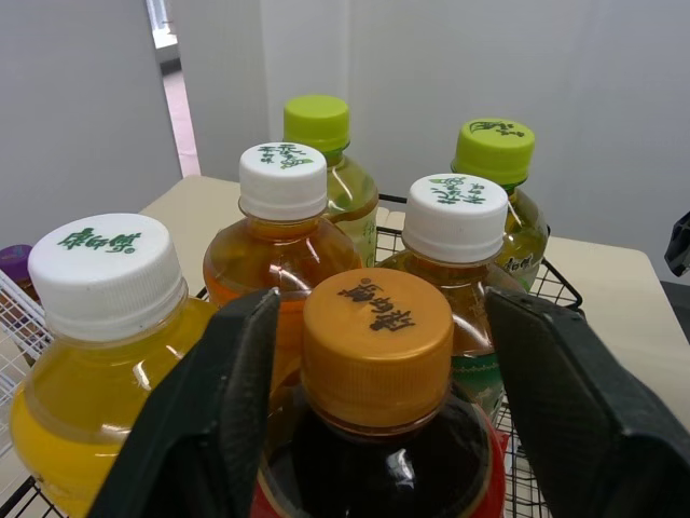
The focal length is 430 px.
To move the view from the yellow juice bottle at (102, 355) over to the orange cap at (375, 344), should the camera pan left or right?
Right.

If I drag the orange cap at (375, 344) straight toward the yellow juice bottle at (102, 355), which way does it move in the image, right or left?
Left.

